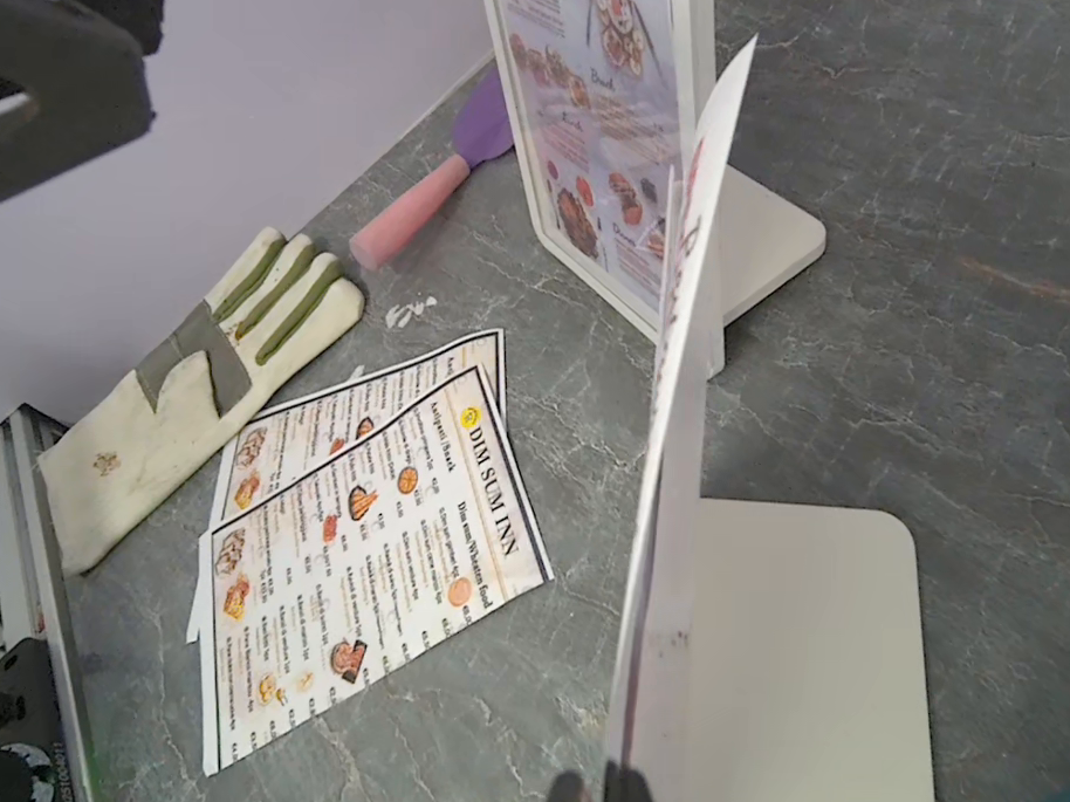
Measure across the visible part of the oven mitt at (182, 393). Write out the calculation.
Physical size ≈ 26.0 cm
Opposite edges: (52, 515), (331, 255)
Size in the image = √((331 - 52)² + (515 - 255)²) = 381 px
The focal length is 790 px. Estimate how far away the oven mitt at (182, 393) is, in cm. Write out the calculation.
Depth = focal length × physical size / size in the image = 790 × 26.0 / 381 = 53.9 cm
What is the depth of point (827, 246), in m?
0.421
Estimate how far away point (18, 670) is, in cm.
47.8
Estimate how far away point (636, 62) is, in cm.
29.8
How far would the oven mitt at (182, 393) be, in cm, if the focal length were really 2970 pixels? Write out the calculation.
Depth = focal length × physical size / size in the image = 2970 × 26.0 / 381 = 202.7 cm
